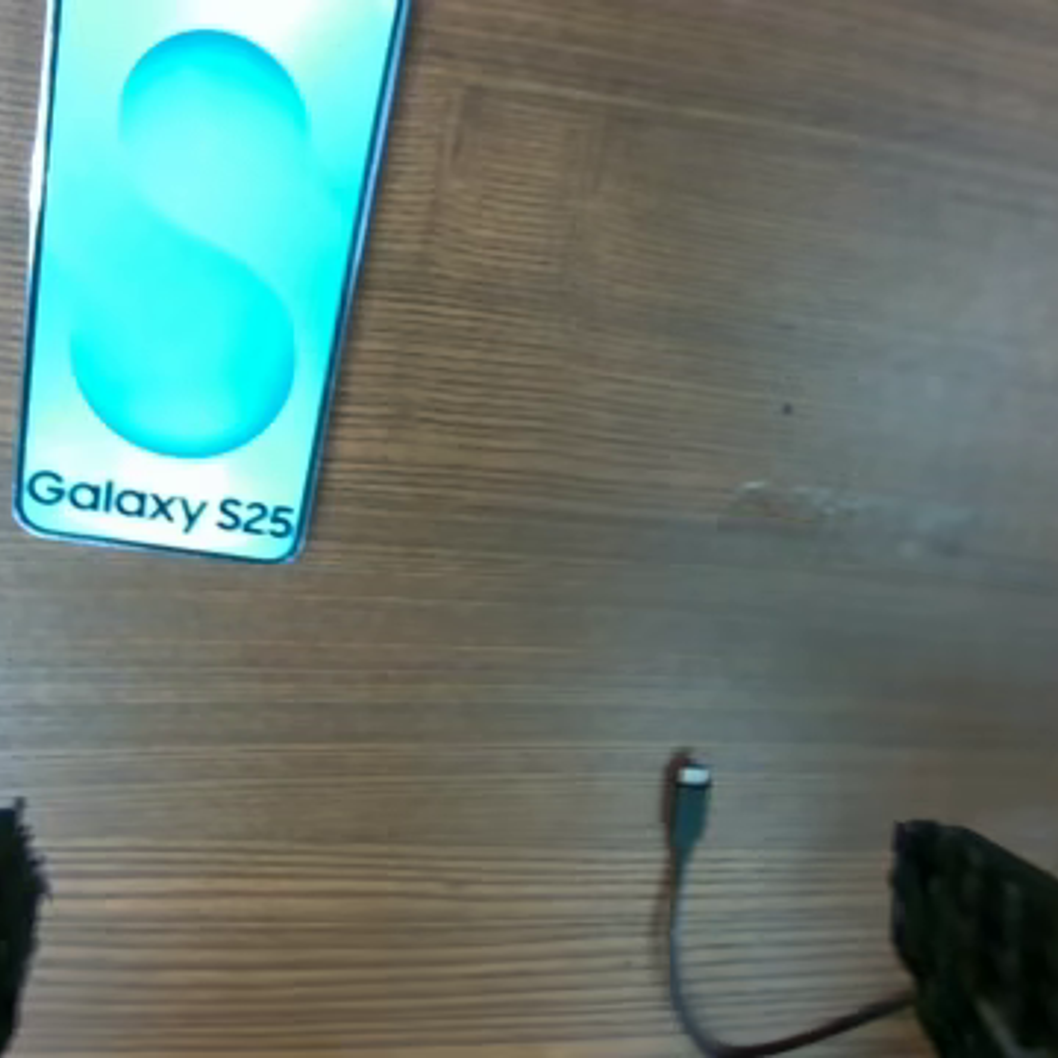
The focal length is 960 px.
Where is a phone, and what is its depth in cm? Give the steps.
Pixel: (218, 98)
Edges: (30, 248), (354, 283)
Apparent span = √((354 - 30)² + (283 - 248)²) = 326 px
Real span ≈ 7.2 cm
Depth = focal length · real span / apparent span = 960 · 7.2 / 326 = 21.2 cm
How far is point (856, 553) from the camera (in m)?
0.301
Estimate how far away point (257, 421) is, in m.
0.233
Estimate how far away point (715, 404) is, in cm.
26.9
